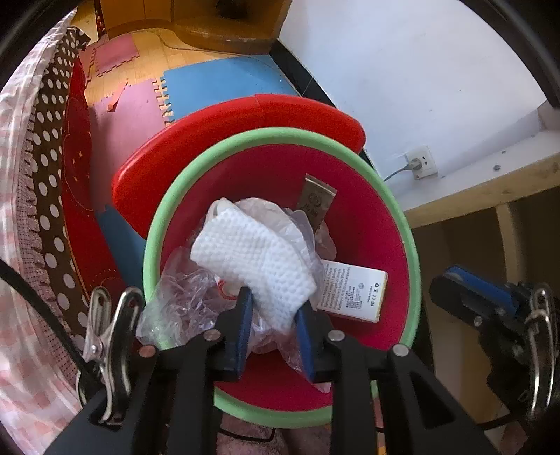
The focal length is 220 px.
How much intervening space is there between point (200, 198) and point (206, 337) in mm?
125

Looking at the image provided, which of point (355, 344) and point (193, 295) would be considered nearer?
point (355, 344)

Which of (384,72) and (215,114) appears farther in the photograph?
(384,72)

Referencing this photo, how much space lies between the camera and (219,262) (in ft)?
0.386

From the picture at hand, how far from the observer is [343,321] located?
0.219 meters

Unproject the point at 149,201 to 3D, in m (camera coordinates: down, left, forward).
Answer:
(-0.032, 0.107, 0.165)

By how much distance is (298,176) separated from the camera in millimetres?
228

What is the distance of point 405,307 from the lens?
0.180m

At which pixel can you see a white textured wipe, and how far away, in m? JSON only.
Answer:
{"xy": [252, 259], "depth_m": 0.120}

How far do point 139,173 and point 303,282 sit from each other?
15.1 centimetres

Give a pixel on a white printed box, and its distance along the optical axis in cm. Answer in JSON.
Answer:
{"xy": [354, 294], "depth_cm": 20.0}

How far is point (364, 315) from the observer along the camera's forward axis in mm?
189

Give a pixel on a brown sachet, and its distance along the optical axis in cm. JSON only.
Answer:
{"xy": [315, 203], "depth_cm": 24.8}

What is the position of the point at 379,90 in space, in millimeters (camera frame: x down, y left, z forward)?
(-463, -337, 489)

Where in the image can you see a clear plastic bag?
(182,298)

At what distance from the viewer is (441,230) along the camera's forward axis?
504 millimetres

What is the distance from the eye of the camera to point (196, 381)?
0.179 feet

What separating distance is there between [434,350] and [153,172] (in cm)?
112.5

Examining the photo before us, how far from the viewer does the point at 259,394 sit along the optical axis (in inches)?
5.41

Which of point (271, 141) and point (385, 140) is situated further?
point (385, 140)

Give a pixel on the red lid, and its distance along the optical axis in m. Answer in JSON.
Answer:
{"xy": [245, 119], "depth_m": 0.171}

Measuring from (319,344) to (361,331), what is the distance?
0.162 meters
